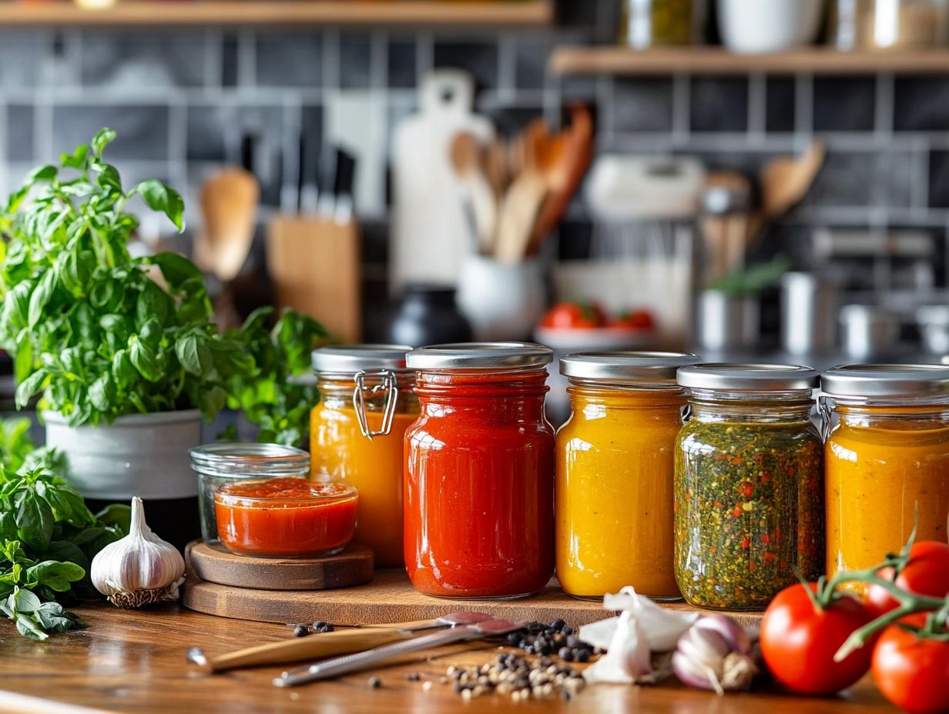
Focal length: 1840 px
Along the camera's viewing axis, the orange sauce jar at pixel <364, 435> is 111.1 centimetres out.
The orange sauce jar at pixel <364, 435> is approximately 6.6 centimetres in width.
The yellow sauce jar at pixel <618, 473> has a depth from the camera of 103.7 centimetres.
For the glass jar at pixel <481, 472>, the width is 8.3 centimetres.
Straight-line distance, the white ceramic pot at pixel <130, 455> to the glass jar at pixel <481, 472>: 23.5 centimetres.
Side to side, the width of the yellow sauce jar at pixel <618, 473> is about 6.6 centimetres.
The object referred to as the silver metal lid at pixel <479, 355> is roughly 8.3 centimetres long.
